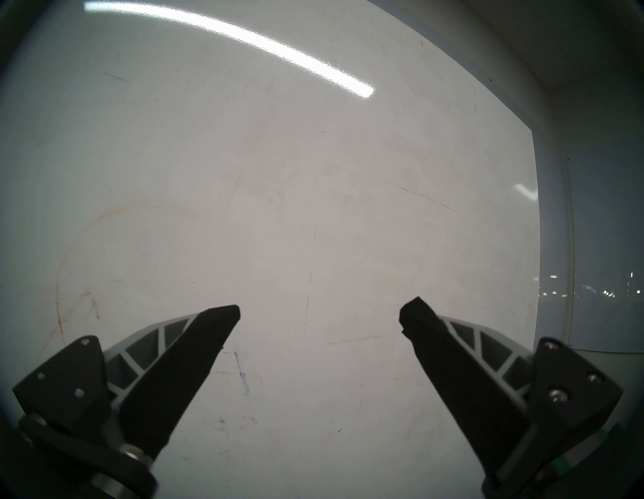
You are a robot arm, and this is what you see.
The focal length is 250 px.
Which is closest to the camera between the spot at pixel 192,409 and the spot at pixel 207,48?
the spot at pixel 192,409
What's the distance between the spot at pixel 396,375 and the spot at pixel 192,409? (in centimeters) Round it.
22 centimeters
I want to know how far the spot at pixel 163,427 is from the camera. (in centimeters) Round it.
6 centimeters
